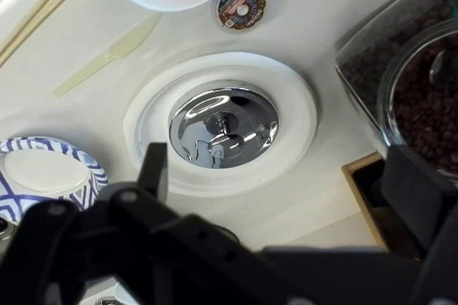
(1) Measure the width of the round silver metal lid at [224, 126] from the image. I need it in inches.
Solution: Roughly 5.0 inches.
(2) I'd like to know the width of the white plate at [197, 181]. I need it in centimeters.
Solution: Roughly 21.7 centimeters.
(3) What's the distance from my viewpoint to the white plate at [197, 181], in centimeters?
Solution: Roughly 53.5 centimeters.
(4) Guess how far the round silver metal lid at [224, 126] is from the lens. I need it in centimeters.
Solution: Roughly 47.7 centimeters.
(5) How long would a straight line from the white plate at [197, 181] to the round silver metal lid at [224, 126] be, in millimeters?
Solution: Roughly 100 millimeters.
